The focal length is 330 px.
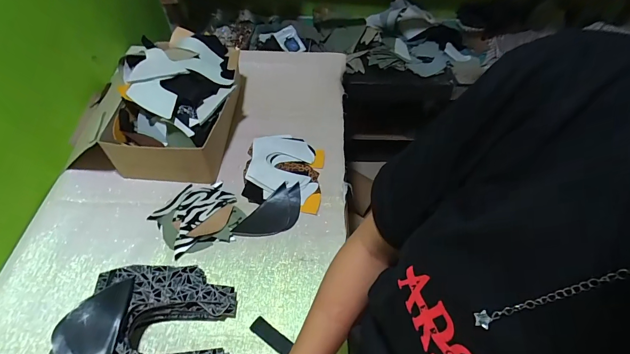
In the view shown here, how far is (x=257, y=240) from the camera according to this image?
0.623 metres

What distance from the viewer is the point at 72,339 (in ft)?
1.384

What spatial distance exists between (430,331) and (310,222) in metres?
0.439

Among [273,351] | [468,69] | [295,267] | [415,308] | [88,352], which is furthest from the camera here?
[468,69]

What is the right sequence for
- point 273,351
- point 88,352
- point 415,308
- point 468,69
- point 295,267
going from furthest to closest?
point 468,69
point 295,267
point 273,351
point 88,352
point 415,308

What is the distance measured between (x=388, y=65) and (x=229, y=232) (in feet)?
2.552

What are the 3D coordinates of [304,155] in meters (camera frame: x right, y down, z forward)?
(-0.024, -0.048, 0.739)

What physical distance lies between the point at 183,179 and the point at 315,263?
1.059 feet

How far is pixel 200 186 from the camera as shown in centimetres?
67.5

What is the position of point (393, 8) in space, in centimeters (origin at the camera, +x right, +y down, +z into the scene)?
(27.4, -58.6, 116.4)

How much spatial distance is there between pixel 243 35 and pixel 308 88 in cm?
38.1

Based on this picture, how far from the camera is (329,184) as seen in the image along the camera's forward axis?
698 mm

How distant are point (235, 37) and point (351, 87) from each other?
0.412 m

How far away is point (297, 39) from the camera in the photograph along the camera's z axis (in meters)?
1.061

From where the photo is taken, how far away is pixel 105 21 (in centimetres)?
79.9

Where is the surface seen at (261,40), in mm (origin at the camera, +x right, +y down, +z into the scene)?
(-177, -451, 1105)

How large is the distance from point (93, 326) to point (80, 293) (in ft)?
0.523

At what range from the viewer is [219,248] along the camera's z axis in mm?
607

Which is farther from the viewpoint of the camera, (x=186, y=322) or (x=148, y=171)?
(x=148, y=171)

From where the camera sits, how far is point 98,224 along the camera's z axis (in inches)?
24.71

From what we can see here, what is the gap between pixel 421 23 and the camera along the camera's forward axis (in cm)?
115.8

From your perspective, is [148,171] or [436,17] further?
[436,17]

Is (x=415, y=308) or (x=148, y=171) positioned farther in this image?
(x=148, y=171)
